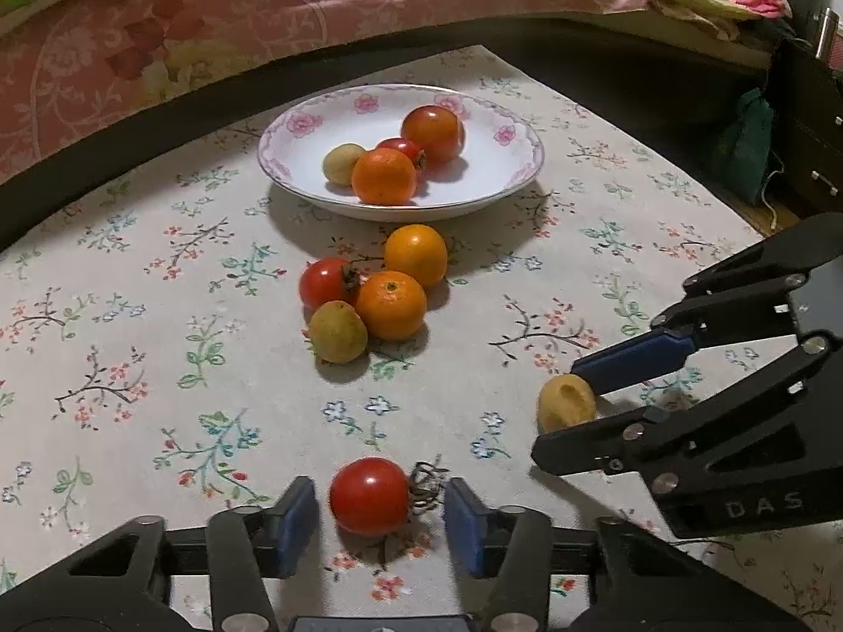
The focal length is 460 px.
Prompt: If the camera panned right, would the floral cloth at pixel (109, 351)'s distance from the centre of the view grow?
Response: Yes.

Prompt: Which side of the floral cloth at pixel (109, 351) would you tap to send it toward the middle of the picture, right or left?
Response: Left.

